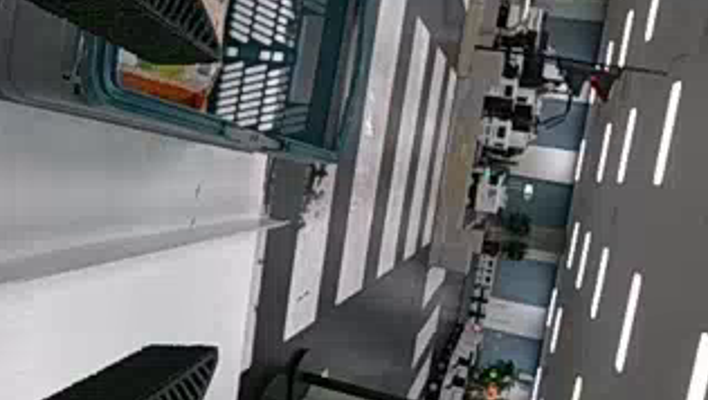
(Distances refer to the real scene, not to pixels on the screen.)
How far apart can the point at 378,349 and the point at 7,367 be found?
4.700 metres

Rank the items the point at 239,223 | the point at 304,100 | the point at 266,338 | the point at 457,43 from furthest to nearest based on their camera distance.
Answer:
the point at 457,43 → the point at 266,338 → the point at 239,223 → the point at 304,100

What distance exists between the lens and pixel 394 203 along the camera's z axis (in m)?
4.376

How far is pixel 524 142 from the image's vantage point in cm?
950.8

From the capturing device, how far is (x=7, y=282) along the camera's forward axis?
12.99 inches

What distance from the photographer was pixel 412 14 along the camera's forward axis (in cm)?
381.9

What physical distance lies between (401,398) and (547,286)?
13.238 metres

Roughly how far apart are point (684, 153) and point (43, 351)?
591.4 centimetres

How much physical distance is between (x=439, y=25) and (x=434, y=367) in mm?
7025

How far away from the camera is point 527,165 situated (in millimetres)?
14737

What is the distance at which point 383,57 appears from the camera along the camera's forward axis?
132.57 inches

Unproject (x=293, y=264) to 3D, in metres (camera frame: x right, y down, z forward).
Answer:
(-0.313, 0.340, 2.624)

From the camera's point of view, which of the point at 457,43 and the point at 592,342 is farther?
the point at 592,342

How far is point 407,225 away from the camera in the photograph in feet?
16.630

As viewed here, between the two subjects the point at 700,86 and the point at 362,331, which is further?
the point at 700,86

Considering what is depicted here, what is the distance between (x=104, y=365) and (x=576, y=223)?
13.244 m

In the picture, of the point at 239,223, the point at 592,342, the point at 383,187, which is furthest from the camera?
the point at 592,342

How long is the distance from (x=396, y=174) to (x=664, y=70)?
462.8 centimetres

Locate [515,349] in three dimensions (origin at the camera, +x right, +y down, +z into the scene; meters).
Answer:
(5.072, 4.688, 14.763)

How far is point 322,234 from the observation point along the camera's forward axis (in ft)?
9.599

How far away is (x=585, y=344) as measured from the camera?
322.05 inches

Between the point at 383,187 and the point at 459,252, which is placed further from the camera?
the point at 459,252

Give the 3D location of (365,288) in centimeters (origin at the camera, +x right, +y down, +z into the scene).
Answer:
(10.1, 72.8, 399.8)
